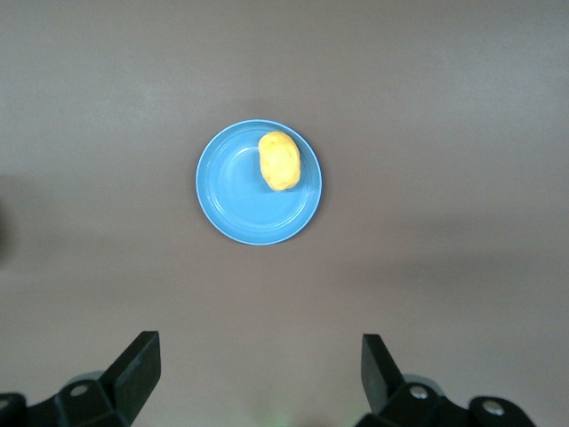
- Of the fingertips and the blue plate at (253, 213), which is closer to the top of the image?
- The blue plate at (253, 213)
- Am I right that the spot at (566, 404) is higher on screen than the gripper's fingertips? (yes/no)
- No
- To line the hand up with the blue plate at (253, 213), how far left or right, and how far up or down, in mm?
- Left by 40 millimetres / up by 14 millimetres
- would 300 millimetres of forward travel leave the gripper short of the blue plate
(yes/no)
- Yes
